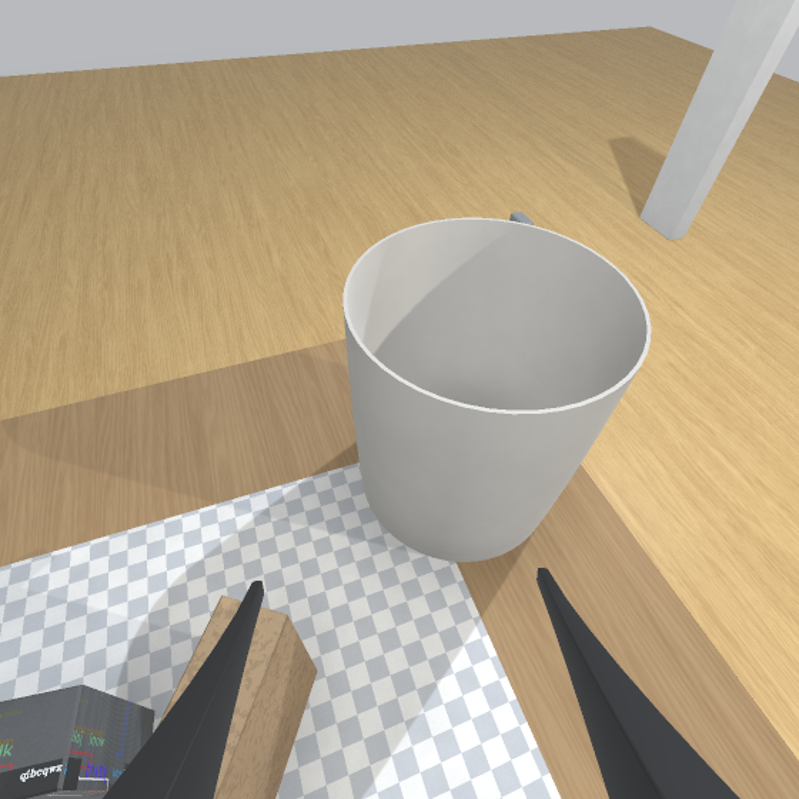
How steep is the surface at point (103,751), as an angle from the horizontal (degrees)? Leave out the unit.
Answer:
90
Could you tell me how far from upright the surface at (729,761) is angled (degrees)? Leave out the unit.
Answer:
90
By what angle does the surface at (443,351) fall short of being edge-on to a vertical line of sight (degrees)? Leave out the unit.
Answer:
2
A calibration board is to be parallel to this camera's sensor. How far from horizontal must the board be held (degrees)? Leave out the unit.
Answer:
40
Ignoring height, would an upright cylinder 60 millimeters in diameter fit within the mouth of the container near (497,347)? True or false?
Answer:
True
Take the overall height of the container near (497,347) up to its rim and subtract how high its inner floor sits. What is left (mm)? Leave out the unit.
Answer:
147
